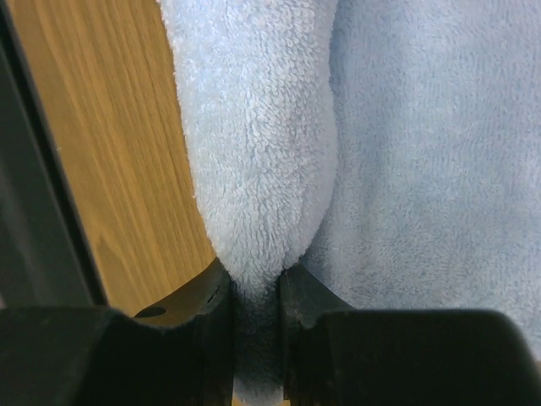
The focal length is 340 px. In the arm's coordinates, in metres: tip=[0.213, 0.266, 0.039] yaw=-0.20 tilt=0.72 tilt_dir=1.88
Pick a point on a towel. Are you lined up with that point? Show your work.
Towel: pixel (363, 134)
Going straight down, the gripper lands at: (269, 241)
Gap right in the image ≈ 0.042 m
Gap up in the image ≈ 0.049 m
Image right, in the arm's axes = (cos(yaw), sin(yaw)) = (cos(-0.20), sin(-0.20)) = (0.980, -0.199)
Image up, in the arm's axes = (-sin(yaw), cos(yaw)) = (0.199, 0.980)
Move = gap right × image right + gap up × image up = 0.042 × (0.980, -0.199) + 0.049 × (0.199, 0.980) = (0.051, 0.040) m
New position = tip + move = (0.213, 0.266) + (0.051, 0.040) = (0.264, 0.306) m
Distance to move = √(0.051² + 0.040²) = 0.065 m
Lined up (within 0.02 m)? 0.065 ≥ 0.02, so no
